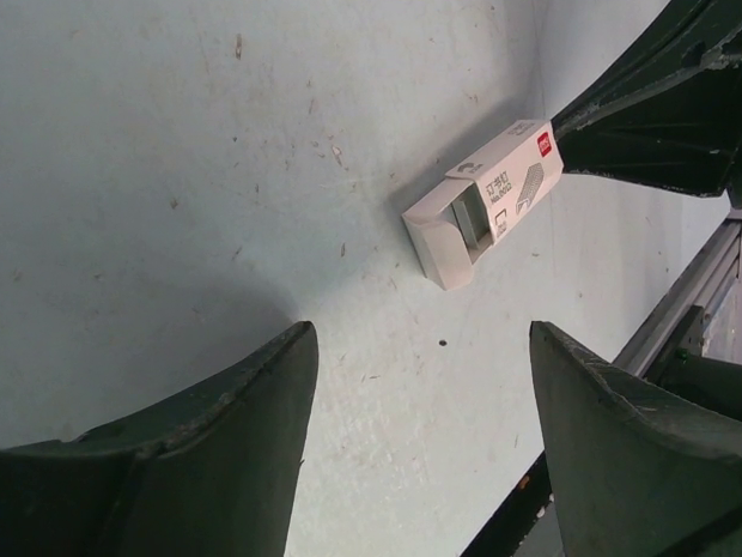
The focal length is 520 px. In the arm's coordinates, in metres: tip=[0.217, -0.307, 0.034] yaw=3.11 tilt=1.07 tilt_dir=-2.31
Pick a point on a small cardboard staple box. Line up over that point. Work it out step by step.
Small cardboard staple box: pixel (475, 206)
Spot straight below the gripper: (355, 317)
Gap right in the picture ~ 0.043 m
Gap up in the picture ~ 0.035 m
Picture right, in the arm's axes = (cos(yaw), sin(yaw)) = (cos(3.11), sin(3.11)) = (-1.000, 0.032)
Picture up, in the arm's axes = (-sin(yaw), cos(yaw)) = (-0.032, -1.000)
Move = gap right * picture right + gap up * picture up = 0.043 * (-1.000, 0.032) + 0.035 * (-0.032, -1.000) = (-0.044, -0.034) m
New position = tip + move = (0.217, -0.307) + (-0.044, -0.034) = (0.173, -0.341) m
Distance to move = sqrt((-0.044)**2 + (-0.034)**2) = 0.056 m
Lined up already (within 0.02 m)? 0.056 >= 0.02, so no
